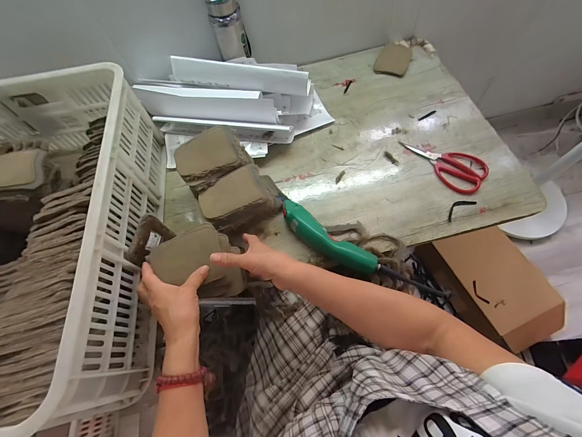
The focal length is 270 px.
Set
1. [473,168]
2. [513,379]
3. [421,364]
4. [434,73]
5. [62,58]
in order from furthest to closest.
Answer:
[62,58] → [434,73] → [473,168] → [421,364] → [513,379]

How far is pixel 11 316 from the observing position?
34.7 cm

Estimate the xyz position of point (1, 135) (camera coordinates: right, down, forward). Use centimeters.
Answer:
(-69.0, -19.6, 63.3)

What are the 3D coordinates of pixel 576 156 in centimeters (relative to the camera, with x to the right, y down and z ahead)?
(91.8, -19.9, 85.7)

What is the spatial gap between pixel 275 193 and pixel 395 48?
591 mm

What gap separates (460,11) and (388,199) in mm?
1292

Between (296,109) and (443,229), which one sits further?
(296,109)

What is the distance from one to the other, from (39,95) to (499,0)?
5.361ft

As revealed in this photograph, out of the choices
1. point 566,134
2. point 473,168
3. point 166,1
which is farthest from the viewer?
point 566,134

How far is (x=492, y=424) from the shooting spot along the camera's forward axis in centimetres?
19.9

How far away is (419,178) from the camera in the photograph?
0.588 meters

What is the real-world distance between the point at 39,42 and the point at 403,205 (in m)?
1.122

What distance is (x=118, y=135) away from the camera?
1.568ft

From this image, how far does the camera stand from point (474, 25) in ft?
3.970

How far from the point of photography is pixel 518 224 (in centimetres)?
109.4

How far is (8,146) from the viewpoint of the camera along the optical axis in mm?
581

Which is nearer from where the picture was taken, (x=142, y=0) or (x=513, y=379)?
(x=513, y=379)

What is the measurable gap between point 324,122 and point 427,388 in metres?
0.602

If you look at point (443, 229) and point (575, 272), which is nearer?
point (443, 229)

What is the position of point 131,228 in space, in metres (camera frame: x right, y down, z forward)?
(-0.278, 0.017, 0.462)

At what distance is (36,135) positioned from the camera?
0.661 meters

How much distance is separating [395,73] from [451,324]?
2.287 feet

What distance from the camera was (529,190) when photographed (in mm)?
552
